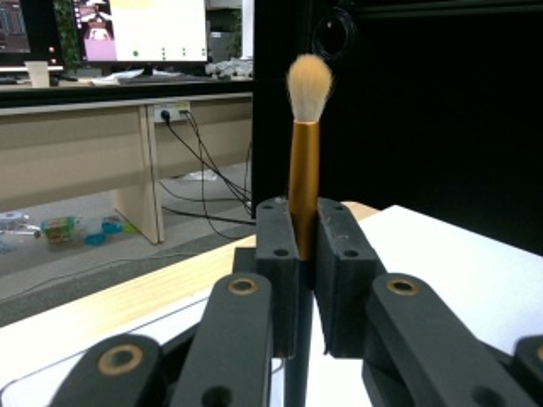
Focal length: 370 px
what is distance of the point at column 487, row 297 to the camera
The camera is 40.0 cm from the point at column 487, row 297.

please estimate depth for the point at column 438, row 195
I'd estimate 119.8 cm.

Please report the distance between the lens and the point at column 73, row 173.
The point at column 73, row 173 sits about 145.5 cm away.

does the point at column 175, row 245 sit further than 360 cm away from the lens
no

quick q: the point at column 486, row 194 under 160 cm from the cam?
yes

